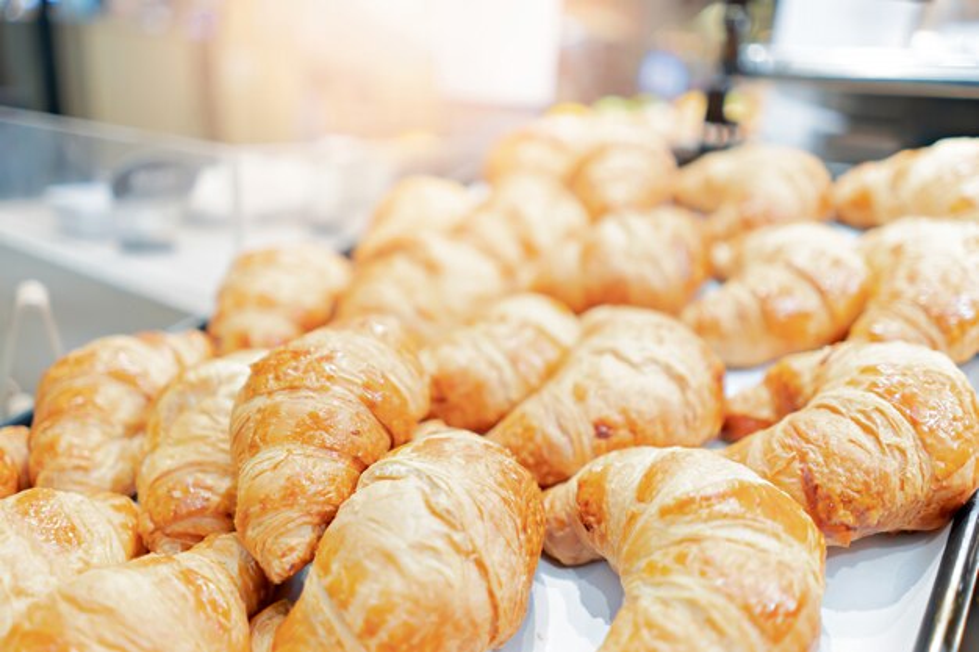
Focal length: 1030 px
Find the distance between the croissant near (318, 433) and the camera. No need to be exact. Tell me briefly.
Roughly 0.41 meters.

